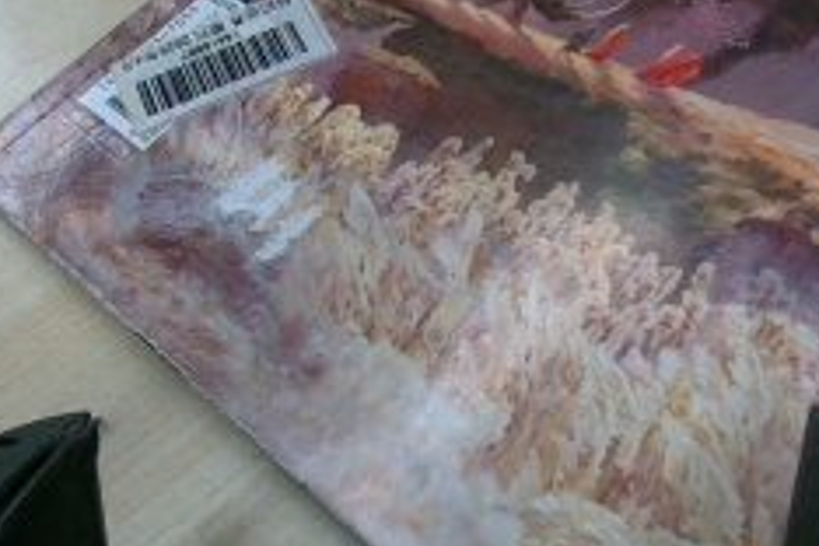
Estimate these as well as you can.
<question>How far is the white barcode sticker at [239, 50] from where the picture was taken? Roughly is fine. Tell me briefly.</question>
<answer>Roughly 15 centimeters from the viewpoint.</answer>
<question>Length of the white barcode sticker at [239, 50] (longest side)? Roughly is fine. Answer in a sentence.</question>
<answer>It's about 4 centimeters long.</answer>
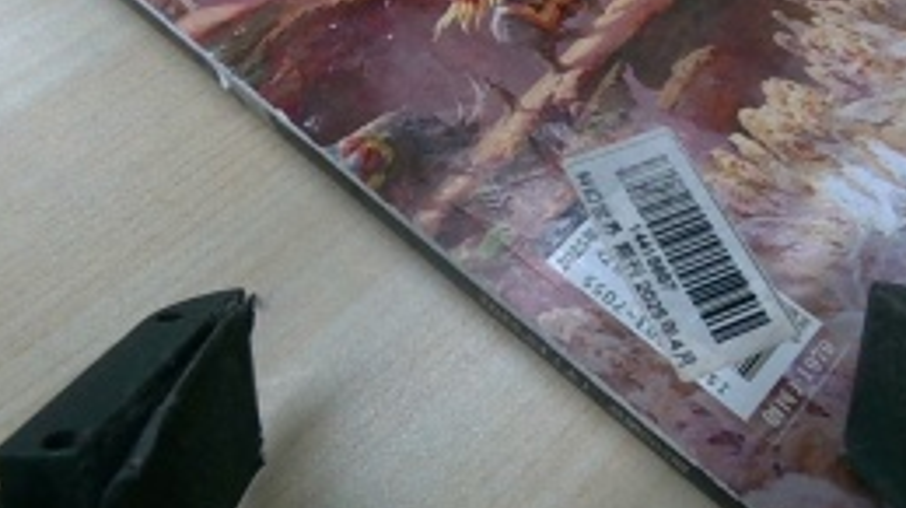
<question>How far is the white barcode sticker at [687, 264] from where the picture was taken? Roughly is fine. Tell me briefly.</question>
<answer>Roughly 11 centimeters from the viewpoint.</answer>
